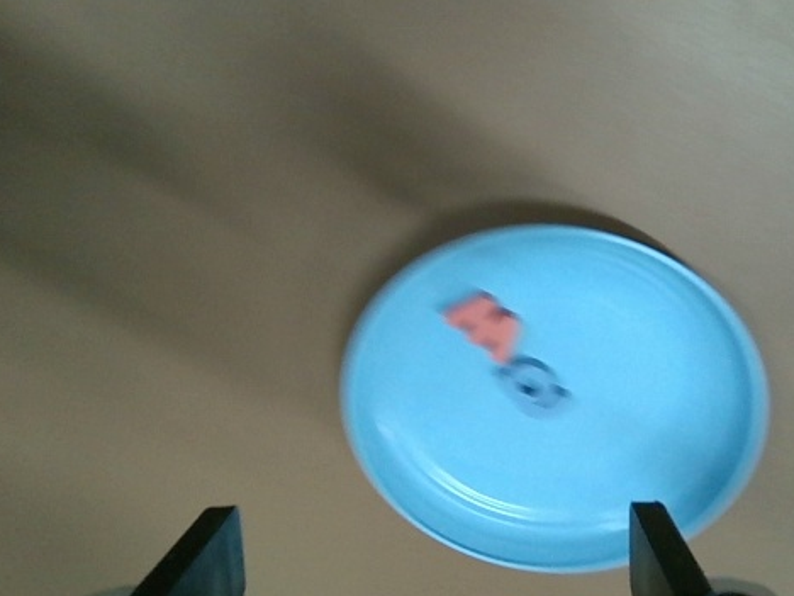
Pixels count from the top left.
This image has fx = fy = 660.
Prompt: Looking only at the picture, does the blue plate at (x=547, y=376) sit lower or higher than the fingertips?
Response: higher

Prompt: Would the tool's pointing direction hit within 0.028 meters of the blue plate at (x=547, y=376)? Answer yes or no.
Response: no

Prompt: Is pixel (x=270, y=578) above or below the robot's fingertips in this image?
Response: below

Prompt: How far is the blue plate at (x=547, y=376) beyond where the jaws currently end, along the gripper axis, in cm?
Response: approx. 15.3 centimeters

